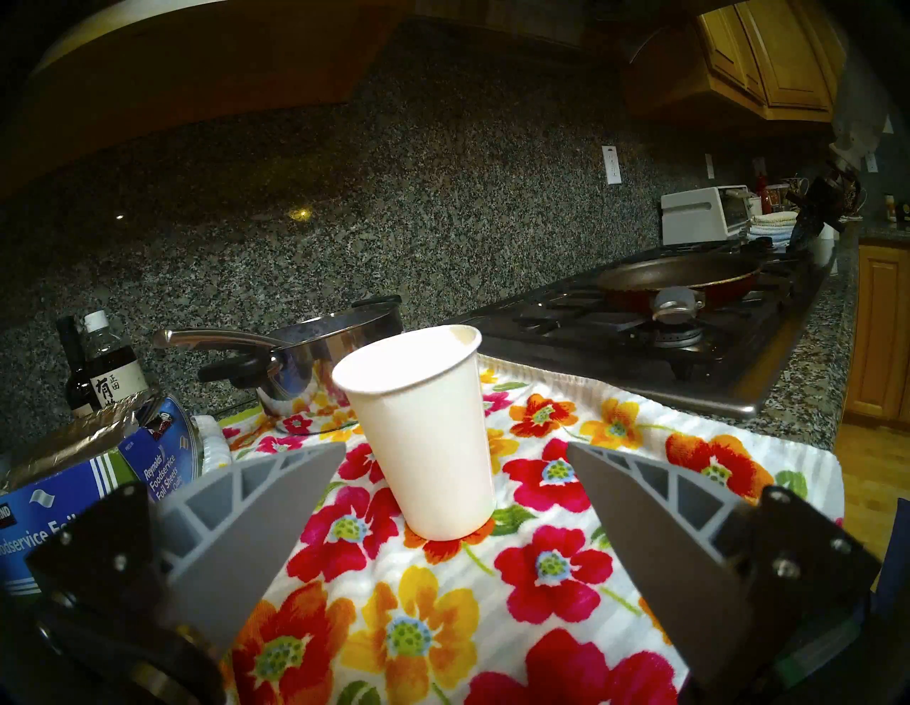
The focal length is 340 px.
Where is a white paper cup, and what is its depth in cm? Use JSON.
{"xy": [412, 385], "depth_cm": 14.9}
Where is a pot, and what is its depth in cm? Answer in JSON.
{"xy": [668, 290], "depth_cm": 31.4}
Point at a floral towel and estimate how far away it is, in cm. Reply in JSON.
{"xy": [526, 610], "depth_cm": 13.9}
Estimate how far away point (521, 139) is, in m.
0.772
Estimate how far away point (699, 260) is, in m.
0.472
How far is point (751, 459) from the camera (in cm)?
16.6
